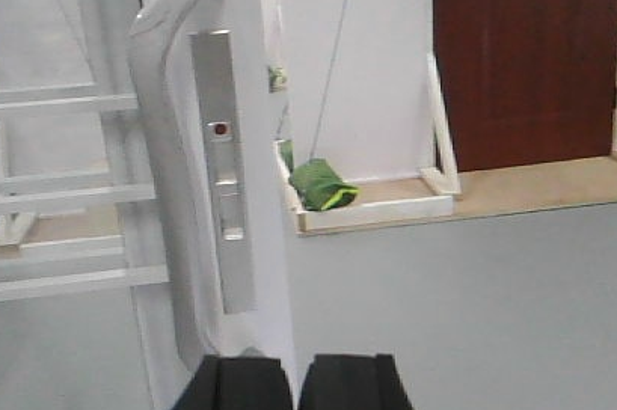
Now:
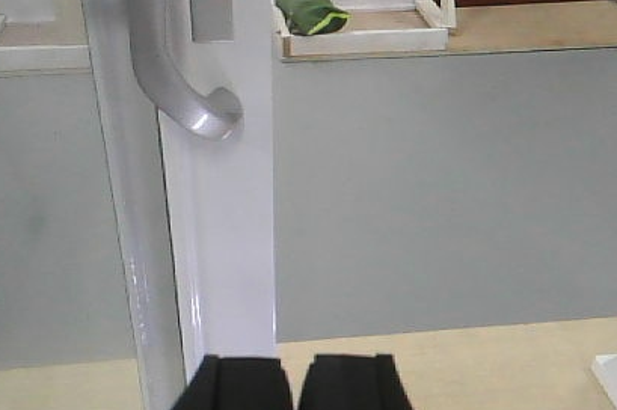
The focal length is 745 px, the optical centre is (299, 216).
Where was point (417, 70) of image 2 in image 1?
[427, 237]
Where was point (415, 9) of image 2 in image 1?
[420, 177]
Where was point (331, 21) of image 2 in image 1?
[341, 197]
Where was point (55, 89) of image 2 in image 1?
[106, 357]
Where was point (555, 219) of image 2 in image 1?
[581, 384]
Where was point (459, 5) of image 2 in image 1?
[461, 170]
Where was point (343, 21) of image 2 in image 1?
[353, 196]
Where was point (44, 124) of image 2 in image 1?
[96, 386]
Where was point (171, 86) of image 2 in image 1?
hidden
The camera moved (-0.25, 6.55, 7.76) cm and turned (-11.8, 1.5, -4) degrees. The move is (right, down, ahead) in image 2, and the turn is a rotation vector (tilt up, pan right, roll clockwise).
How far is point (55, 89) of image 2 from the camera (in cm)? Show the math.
In image 1: (106, 357)
Lens distortion: small
Without the rotation = (106, 357) rotated by (11.8, -1.5, 4) degrees = (84, 188)
Disparity in y = 188 - 89 = 99 px
Pixels from centre = 188 - 216 = -28 px
Depth = (focal length * move down - pixels from centre * move ahead) / disparity = (745 * 6.55 - (-28) * 7.76) / 99 = (4879.75 - (-217.28)) / 99 = 5097.03 / 99 = 51.5 cm
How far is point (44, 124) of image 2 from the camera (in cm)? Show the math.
In image 1: (96, 386)
Lens distortion: small
Without the rotation = (96, 386) rotated by (11.8, -1.5, 4) degrees = (74, 216)
Disparity in y = 216 - 124 = 92 px
Pixels from centre = 216 - 216 = 0 px
Depth = (focal length * move down - pixels from centre * move ahead) / disparity = (745 * 6.55 - 0 * 7.76) / 92 = (4879.75 - 0) / 92 = 4879.75 / 92 = 53.0 cm
